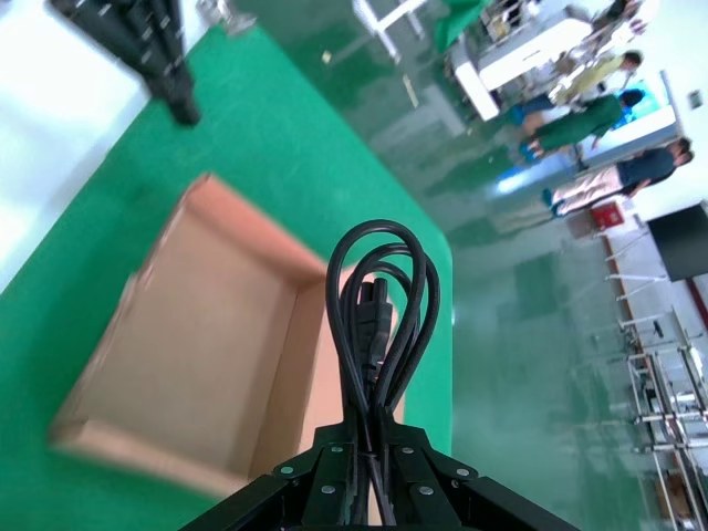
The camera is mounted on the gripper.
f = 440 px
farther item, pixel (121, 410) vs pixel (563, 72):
pixel (563, 72)
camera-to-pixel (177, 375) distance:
0.372m
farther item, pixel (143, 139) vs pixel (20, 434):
pixel (143, 139)
